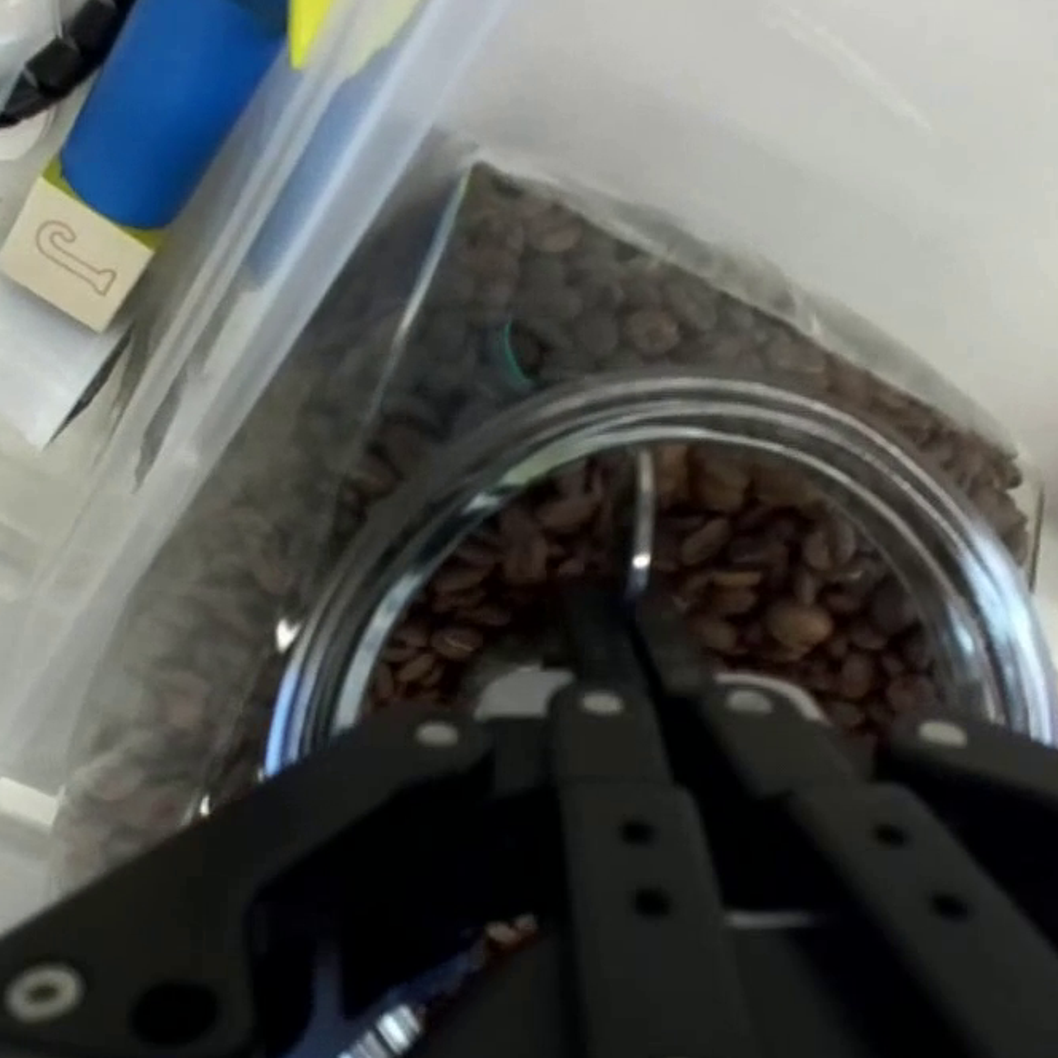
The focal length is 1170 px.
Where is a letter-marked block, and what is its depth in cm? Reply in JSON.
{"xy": [77, 252], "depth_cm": 26.8}
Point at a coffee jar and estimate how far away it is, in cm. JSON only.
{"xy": [668, 410], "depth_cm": 17.3}
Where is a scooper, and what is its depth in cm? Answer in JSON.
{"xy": [644, 517], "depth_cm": 18.9}
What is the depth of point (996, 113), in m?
0.244
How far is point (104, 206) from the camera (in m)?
0.259
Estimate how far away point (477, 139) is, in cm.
26.9
